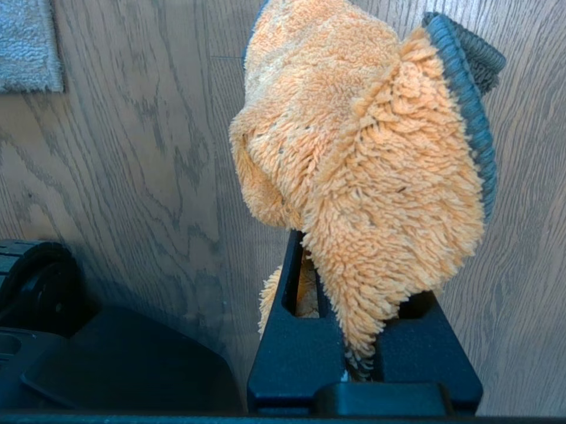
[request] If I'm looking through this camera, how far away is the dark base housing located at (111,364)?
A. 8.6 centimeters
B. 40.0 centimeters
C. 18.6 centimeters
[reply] B
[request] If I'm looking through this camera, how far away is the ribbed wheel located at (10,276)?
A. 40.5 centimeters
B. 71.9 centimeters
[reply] A
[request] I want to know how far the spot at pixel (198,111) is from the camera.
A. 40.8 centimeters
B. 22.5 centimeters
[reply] A
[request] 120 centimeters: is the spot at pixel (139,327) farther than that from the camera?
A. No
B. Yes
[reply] A
